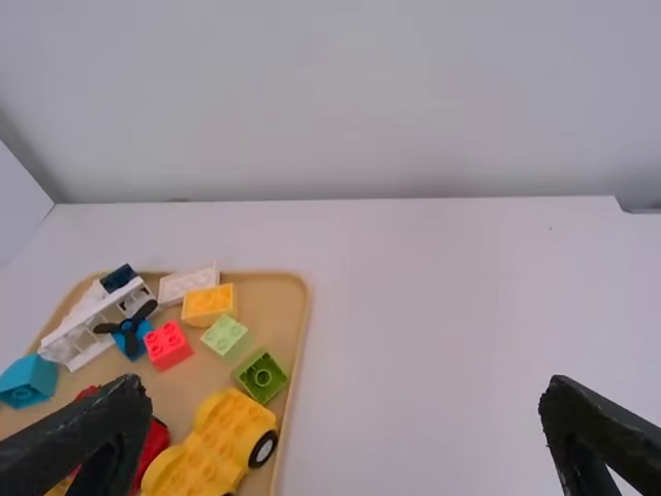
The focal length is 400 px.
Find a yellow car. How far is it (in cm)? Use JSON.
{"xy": [232, 439], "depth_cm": 29.0}
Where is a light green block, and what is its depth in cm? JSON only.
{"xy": [225, 333], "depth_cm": 35.9}
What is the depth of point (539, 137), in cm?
43.5
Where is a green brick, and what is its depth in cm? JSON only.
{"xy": [260, 374], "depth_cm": 33.4}
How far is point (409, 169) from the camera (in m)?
0.49
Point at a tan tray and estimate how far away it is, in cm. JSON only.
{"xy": [274, 299], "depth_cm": 40.3}
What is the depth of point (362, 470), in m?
0.29
